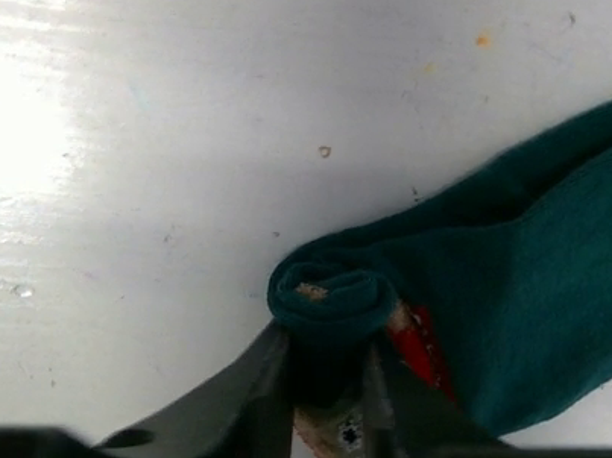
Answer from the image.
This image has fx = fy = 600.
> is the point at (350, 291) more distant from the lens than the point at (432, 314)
no
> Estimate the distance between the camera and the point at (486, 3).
About 5.1 in.
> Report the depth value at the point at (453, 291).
Roughly 5.9 in.
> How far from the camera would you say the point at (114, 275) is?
5.5 in, roughly.
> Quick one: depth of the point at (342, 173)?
Roughly 5.5 in.
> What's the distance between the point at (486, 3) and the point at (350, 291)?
Estimated: 2.8 in.
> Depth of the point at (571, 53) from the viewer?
Approximately 5.4 in.
